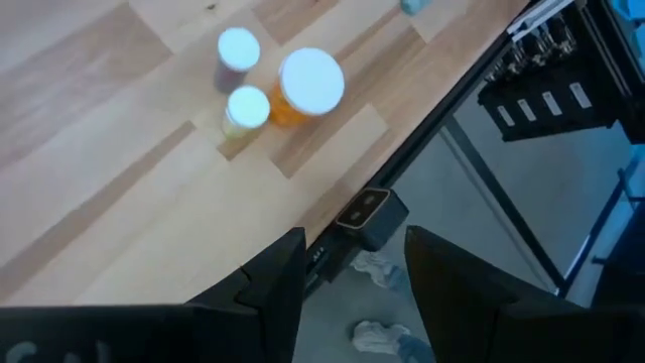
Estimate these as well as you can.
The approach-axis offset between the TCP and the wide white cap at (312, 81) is 134 mm.
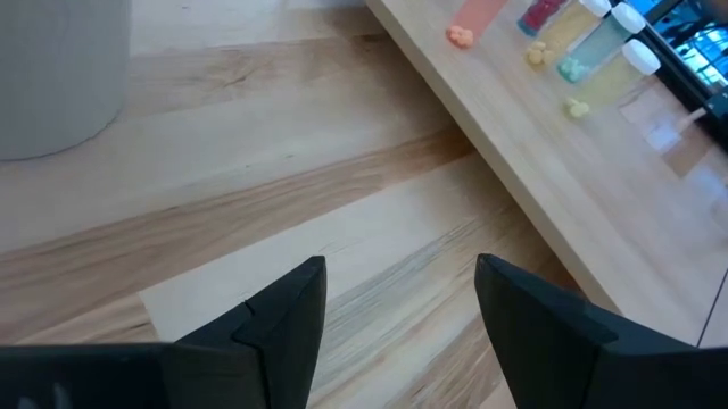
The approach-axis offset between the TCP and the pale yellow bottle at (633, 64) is 166 mm.
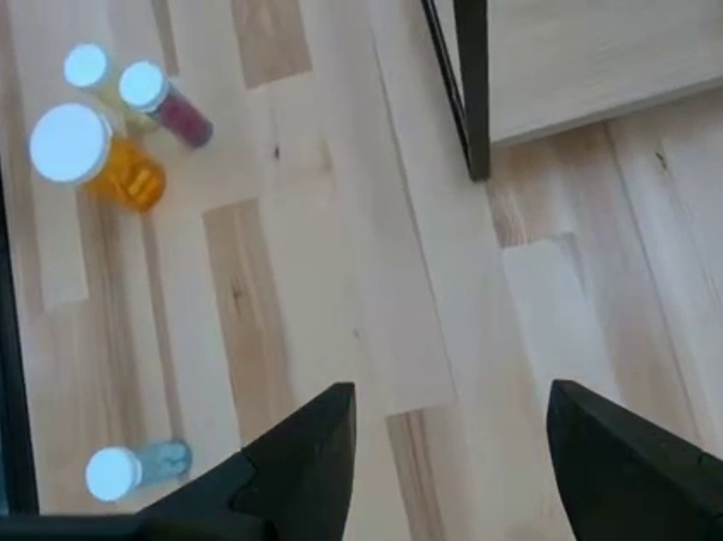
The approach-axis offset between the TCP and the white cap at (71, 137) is 219 mm.
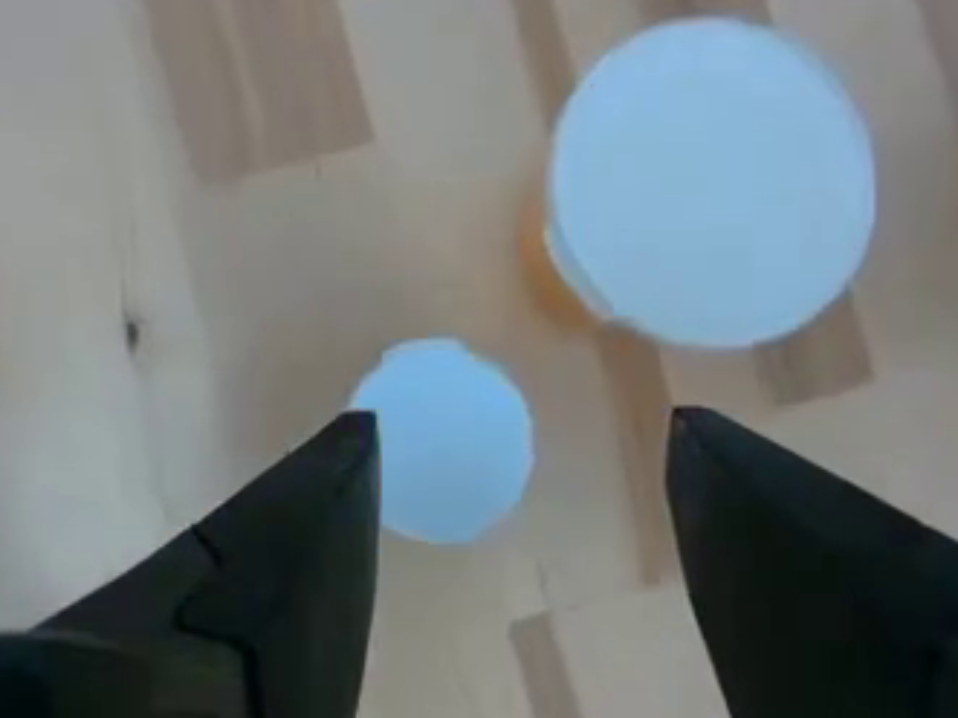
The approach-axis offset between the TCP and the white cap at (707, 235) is 24 mm.
